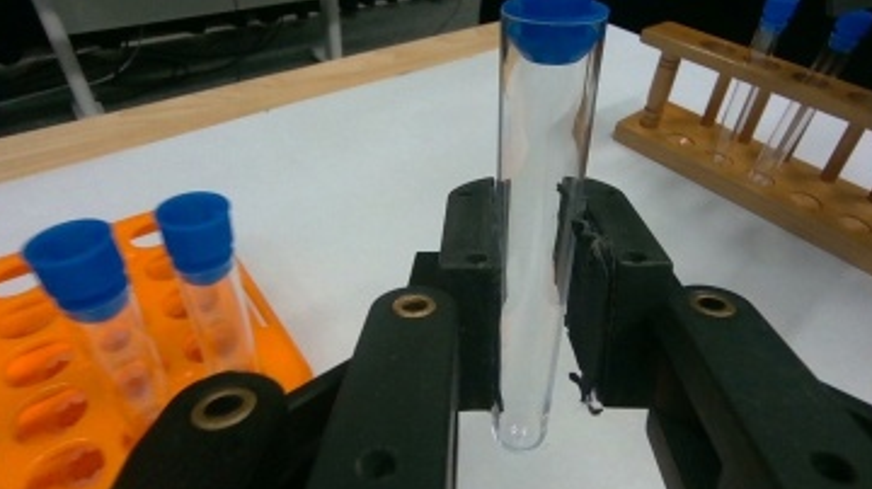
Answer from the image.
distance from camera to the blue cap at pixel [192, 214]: 12.5cm.
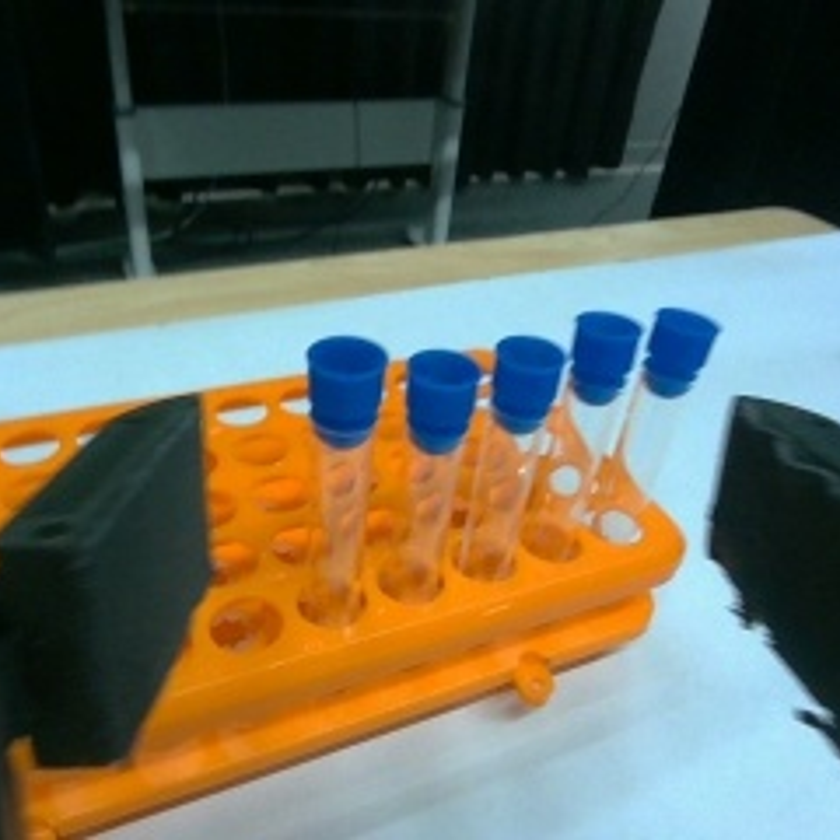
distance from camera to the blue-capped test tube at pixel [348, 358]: 15.8cm.
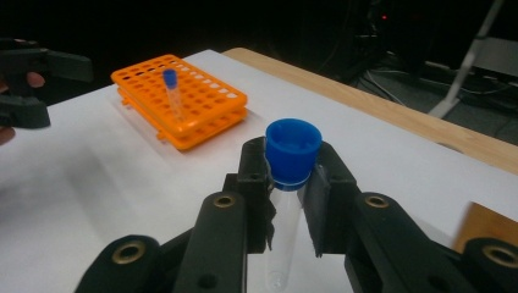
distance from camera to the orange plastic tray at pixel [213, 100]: 38.4cm.
